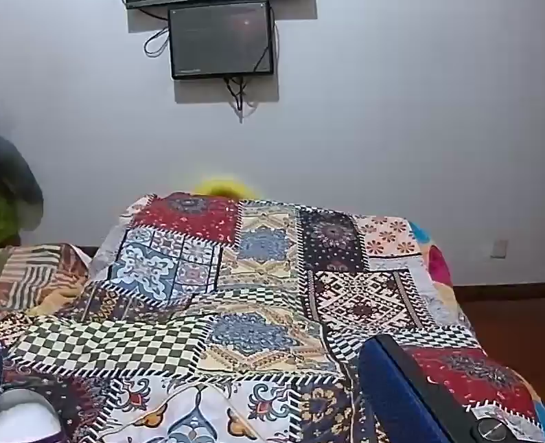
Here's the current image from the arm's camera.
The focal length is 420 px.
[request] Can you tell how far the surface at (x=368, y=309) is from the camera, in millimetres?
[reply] 769
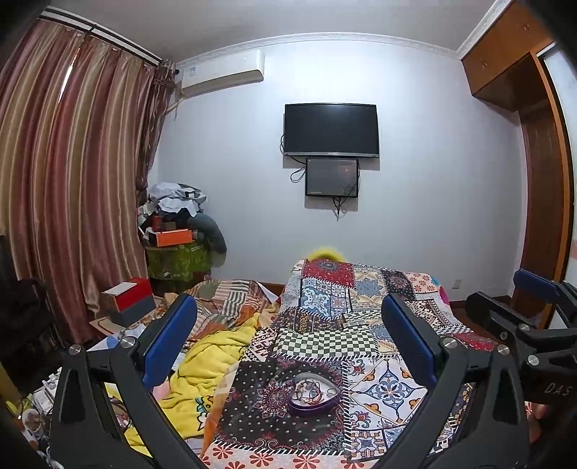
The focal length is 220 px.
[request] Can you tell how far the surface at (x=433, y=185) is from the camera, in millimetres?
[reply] 1504
